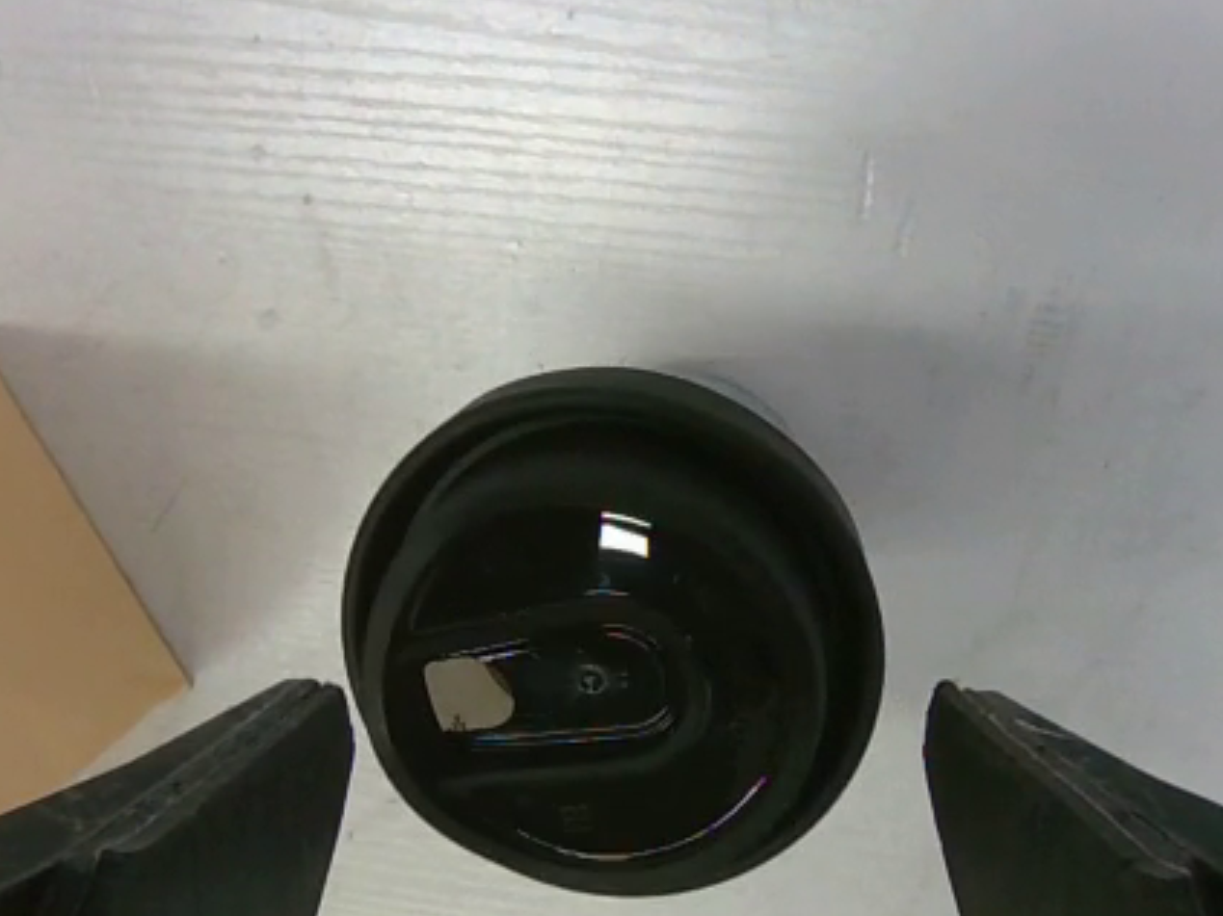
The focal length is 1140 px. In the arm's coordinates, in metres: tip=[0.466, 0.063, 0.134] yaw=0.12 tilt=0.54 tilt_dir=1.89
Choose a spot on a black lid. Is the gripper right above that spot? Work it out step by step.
Black lid: pixel (617, 631)
Spot straight below the gripper: (623, 628)
Offset right in the picture ≈ -0.001 m
Offset up in the picture ≈ 0.000 m
Picture right, in the arm's axes = (cos(yaw), sin(yaw)) = (cos(0.12), sin(0.12)) = (0.993, 0.120)
Picture up, in the arm's axes = (-sin(yaw), cos(yaw)) = (-0.120, 0.993)
Move = offset right × picture right + offset up × picture up = -0.001 × (0.993, 0.120) + 0.000 × (-0.120, 0.993) = (-0.001, 0.000) m
Goal = tip + move = (0.466, 0.063) + (-0.001, 0.000) = (0.465, 0.063) m
Length of the move = √((-0.001)² + 0.000²) = 0.001 m
Lined up (within 0.02 m)? 0.001 < 0.02, so yes
